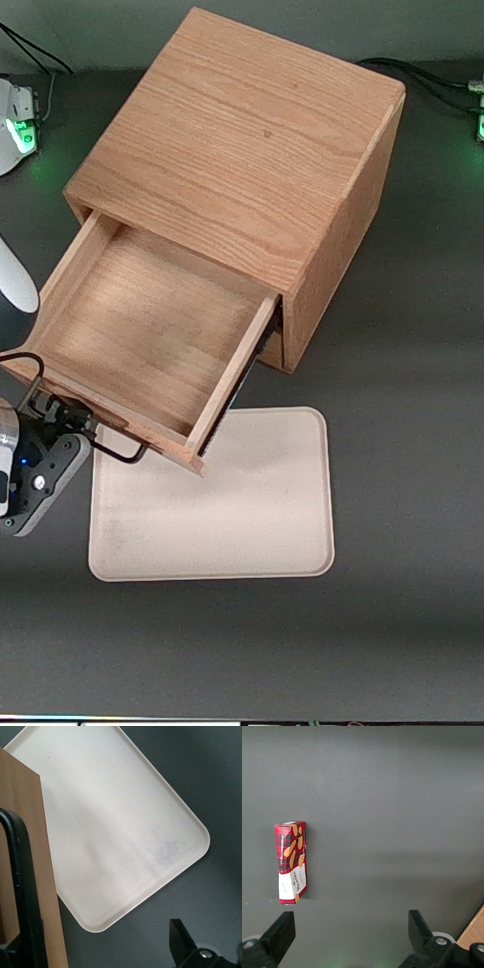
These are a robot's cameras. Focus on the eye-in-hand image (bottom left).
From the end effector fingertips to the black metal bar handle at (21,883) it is 6.9 centimeters.
